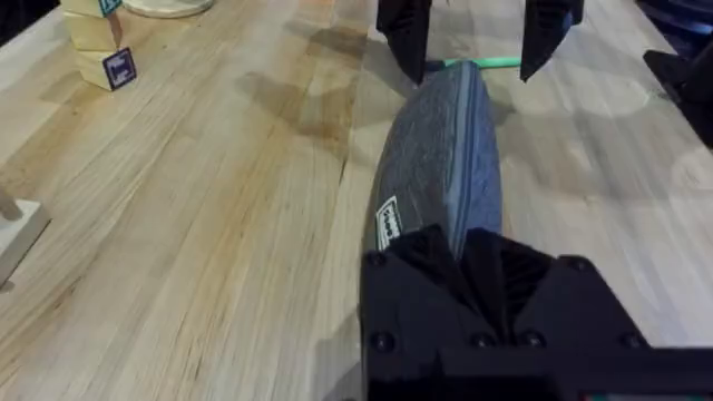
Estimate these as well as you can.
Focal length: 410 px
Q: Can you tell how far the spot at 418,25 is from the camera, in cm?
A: 36.4
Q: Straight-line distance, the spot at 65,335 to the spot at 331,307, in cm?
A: 14.2
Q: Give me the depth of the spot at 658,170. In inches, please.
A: 15.5
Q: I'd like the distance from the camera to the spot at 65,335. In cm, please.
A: 21.2
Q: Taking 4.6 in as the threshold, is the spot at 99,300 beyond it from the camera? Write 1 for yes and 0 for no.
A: 1
